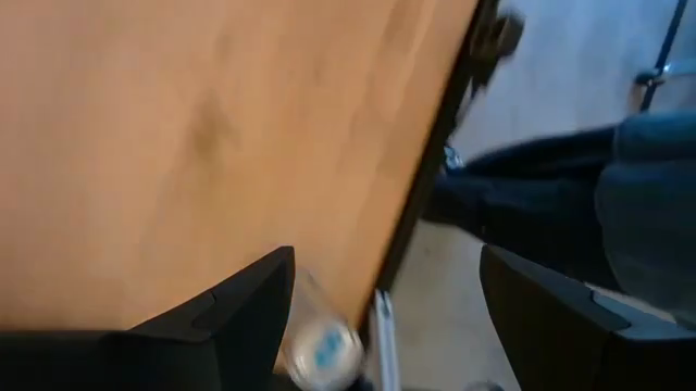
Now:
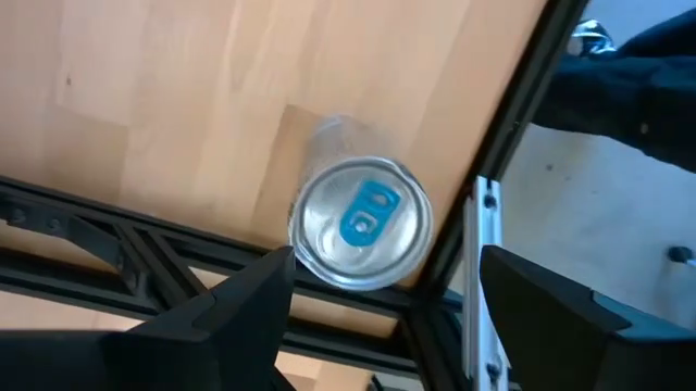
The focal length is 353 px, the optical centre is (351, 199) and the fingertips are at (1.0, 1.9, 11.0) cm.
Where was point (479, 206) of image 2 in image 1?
[378, 317]
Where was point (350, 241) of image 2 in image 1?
[319, 369]
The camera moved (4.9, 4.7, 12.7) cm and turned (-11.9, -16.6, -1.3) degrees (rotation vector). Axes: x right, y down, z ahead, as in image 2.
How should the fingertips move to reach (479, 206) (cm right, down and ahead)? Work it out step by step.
Match in image 1: (378, 317)
Lens distortion: small
Without the rotation = (378, 317) rotated by (11.9, 16.6, 1.3) degrees = (481, 246)
Shift in y = 246 - 206 = 40 px
Pixels from centre = 246 - 199 = 47 px
Depth = (focal length · move down - pixels from centre · move ahead) / shift = (353 · 4.7 - 47 · 12.7) / 40 = (1659.1 - 596.9) / 40 = 1062.2 / 40 = 26.6 cm
Right of the camera = (x - centre x) · depth / focal length = (479 - 351) · 26.6 / 353 = 9.6 cm
Down from the camera = (y - centre y) · depth / focal length = (206 - 199) · 26.6 / 353 = 0.5 cm
Offset = (right, down, depth) - fingertips = (9.6, 0.5, 26.6) - (1.0, 1.9, 11.0) = (8.6, -1.4, 15.6) cm
Between the fingers? no
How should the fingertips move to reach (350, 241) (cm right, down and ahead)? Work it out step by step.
Match in image 1: (319, 369)
Lens distortion: small
Without the rotation = (319, 369) rotated by (11.9, 16.6, 1.3) degrees = (418, 288)
Shift in x = 418 - 350 = 68 px
Pixels from centre = 418 - 351 = 67 px
Depth = (focal length · move right - pixels from centre · move ahead) / shift = (353 · 4.9 - 67 · 12.7) / 68 = (1729.7 - 850.9) / 68 = 878.8 / 68 = 12.9 cm
Right of the camera = (x - centre x) · depth / focal length = (350 - 351) · 12.9 / 353 = 0.0 cm
Down from the camera = (y - centre y) · depth / focal length = (241 - 199) · 12.9 / 353 = 1.5 cm
Offset = (right, down, depth) - fingertips = (0.0, 1.5, 12.9) - (1.0, 1.9, 11.0) = (-1.0, -0.4, 1.9) cm
Between the fingers? no
